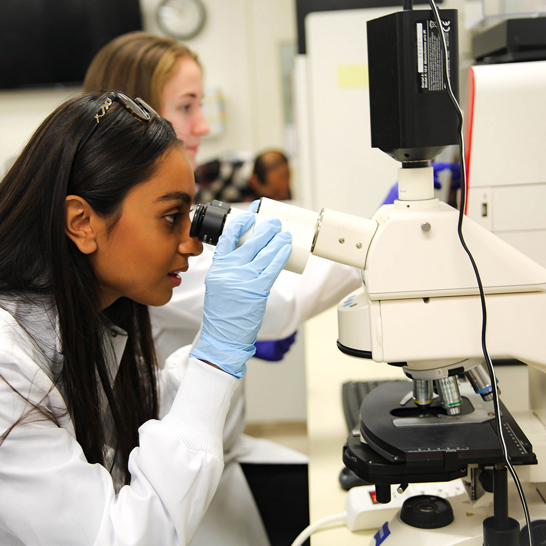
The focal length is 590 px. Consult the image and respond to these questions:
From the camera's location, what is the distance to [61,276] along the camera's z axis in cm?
84

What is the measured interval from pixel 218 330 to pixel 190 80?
933 millimetres

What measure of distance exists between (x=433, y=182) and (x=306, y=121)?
4.38ft

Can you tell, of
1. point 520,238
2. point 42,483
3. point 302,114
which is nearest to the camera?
point 42,483

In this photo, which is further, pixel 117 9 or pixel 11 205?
pixel 117 9

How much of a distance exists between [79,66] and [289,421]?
120 inches

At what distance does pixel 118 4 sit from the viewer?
425 centimetres

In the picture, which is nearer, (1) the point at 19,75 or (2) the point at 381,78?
(2) the point at 381,78

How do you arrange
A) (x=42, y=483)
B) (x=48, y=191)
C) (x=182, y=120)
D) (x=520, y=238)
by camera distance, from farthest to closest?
(x=182, y=120)
(x=520, y=238)
(x=48, y=191)
(x=42, y=483)

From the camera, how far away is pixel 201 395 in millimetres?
775

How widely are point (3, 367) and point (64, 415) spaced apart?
11cm

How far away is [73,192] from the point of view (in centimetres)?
84

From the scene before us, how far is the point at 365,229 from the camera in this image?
0.74m

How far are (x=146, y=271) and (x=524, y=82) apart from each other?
0.68m

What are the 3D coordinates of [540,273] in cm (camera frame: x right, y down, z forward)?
(33, 0, 72)

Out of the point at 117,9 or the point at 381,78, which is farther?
the point at 117,9

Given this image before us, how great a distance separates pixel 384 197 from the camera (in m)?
1.95

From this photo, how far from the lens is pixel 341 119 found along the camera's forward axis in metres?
1.94

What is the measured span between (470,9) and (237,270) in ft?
3.69

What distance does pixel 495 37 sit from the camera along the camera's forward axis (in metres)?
1.13

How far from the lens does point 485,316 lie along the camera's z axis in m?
0.70

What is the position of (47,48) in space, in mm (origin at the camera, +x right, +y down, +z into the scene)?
(-1598, -1590, 4191)

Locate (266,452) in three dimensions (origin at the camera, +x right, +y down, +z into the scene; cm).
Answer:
(-2, 43, 141)
